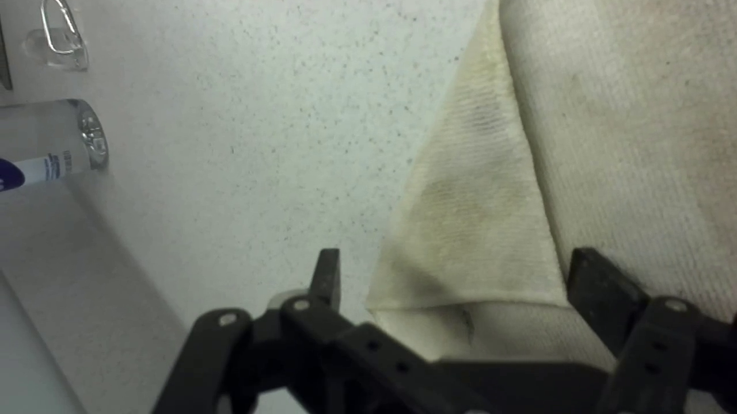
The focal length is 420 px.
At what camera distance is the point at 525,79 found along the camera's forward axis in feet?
0.50

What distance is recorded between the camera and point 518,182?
16.1 cm

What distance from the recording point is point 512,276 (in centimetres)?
17.4

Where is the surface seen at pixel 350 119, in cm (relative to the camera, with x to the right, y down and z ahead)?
(-0.9, -4.3, 20.6)

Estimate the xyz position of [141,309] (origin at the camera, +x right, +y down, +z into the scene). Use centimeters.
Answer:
(-25.3, 11.3, 46.9)

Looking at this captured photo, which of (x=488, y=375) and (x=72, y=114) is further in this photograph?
(x=72, y=114)

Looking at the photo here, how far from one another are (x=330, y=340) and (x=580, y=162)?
109 millimetres

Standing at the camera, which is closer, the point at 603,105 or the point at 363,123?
the point at 603,105

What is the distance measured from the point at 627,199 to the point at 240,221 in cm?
23.9

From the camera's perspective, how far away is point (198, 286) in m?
0.38

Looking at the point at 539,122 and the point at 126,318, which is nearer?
the point at 539,122

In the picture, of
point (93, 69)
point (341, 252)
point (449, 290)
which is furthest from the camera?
point (93, 69)

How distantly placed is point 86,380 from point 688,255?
1.628 ft

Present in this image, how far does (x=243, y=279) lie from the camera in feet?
1.07

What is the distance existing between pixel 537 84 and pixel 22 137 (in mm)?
421

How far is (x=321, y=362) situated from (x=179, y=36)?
0.837 ft

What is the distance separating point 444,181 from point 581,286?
0.214ft

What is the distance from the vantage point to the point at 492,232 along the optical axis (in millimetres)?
174

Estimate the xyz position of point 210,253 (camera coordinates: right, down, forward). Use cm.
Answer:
(-13.1, 3.7, 34.7)

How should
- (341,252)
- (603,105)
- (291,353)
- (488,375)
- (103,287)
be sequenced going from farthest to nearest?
(103,287) > (341,252) > (603,105) > (291,353) > (488,375)

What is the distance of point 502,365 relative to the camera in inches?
3.72

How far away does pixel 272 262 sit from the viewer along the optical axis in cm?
29.2

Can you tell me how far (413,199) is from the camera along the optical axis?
191 millimetres
